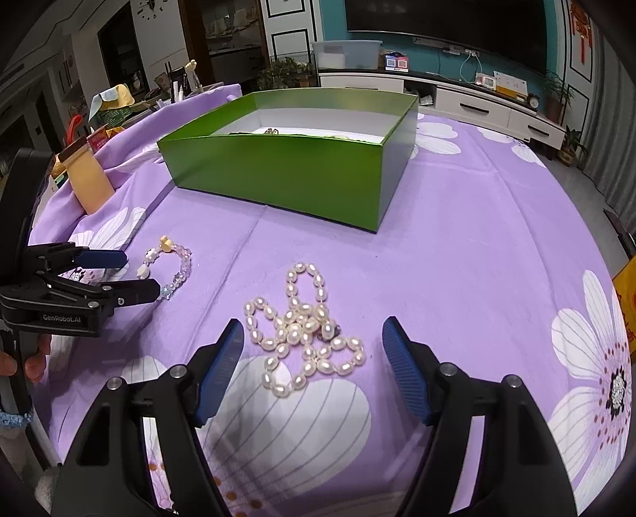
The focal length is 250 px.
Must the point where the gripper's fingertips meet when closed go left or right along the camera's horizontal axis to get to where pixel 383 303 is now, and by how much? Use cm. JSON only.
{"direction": "right", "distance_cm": 4.3}

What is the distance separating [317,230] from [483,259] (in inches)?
5.46

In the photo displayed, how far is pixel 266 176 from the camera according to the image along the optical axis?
19.7 cm

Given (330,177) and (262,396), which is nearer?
(262,396)

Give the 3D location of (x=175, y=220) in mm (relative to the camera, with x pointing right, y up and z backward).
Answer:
(-151, 41, -233)

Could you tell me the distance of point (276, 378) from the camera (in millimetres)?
124

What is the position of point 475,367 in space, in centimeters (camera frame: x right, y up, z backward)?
(9.5, -6.5, -11.1)

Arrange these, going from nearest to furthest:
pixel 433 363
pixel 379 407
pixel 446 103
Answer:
pixel 433 363 → pixel 379 407 → pixel 446 103

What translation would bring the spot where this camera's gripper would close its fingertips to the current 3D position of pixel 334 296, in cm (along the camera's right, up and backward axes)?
(1.1, 1.2, -2.7)

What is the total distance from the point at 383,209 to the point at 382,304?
0.08 m

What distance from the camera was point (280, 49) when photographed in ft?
4.86

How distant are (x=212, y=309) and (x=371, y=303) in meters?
0.11

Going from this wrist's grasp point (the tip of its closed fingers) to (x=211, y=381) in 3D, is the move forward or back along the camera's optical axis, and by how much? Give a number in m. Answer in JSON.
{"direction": "back", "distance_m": 0.054}

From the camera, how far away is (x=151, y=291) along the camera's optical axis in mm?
151

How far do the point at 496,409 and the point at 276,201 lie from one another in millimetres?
215

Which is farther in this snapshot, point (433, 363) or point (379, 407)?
point (379, 407)

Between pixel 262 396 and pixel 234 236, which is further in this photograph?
pixel 234 236

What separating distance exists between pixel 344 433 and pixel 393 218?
0.546 feet

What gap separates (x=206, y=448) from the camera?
0.10m

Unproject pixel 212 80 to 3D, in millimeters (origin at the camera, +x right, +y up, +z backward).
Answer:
(-1136, 1984, -2016)

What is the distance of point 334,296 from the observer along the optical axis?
15.7 centimetres

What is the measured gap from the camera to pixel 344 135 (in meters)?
0.32

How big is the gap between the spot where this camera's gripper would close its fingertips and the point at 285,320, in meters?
0.02

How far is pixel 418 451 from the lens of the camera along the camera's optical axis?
8.8cm

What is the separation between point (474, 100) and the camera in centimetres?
115.5

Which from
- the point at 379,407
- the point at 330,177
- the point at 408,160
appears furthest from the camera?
the point at 408,160

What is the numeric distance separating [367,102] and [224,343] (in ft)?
1.08
